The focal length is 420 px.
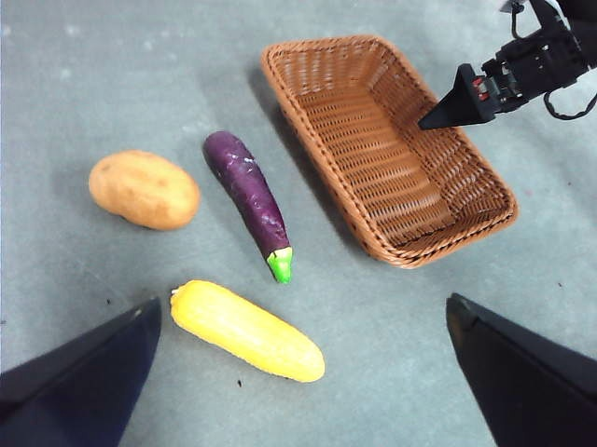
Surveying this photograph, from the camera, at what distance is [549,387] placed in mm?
87

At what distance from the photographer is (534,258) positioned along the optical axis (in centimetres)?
51.8

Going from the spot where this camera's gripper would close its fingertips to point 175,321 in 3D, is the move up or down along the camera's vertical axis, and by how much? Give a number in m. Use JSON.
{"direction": "down", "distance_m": 0.049}

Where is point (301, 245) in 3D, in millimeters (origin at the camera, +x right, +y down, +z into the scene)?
(-4, 22, 431)

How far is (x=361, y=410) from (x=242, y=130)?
31.8cm

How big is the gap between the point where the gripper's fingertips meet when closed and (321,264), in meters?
0.29

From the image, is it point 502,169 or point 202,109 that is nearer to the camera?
point 202,109

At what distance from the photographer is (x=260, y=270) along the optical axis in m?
0.40

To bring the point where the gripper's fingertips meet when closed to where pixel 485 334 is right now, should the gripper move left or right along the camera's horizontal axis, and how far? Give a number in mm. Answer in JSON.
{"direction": "right", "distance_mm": 46}

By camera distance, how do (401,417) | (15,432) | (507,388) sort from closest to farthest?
(15,432), (507,388), (401,417)

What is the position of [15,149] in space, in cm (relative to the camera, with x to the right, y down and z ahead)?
(-26.7, -6.9, 39.2)

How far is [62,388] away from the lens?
8.5 cm

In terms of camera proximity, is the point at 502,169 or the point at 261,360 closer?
the point at 261,360

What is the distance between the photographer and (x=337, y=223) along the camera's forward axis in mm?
459

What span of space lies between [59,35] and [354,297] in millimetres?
438

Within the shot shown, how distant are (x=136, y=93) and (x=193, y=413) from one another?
33.9cm

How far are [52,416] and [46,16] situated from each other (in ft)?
1.81

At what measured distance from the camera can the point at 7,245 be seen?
1.136ft

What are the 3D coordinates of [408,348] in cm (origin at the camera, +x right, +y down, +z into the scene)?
(9.8, 11.9, 40.5)

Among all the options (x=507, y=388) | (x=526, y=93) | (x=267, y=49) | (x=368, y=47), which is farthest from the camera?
(x=368, y=47)

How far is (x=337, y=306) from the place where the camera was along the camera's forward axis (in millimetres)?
405

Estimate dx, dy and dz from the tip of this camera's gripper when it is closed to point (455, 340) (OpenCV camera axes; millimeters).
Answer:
(44, 8, -7)

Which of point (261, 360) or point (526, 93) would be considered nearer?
point (261, 360)

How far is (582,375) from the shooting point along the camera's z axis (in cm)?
8.3

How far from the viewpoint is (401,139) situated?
21.55 inches

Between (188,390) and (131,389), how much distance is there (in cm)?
23.9

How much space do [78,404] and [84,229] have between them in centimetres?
31.9
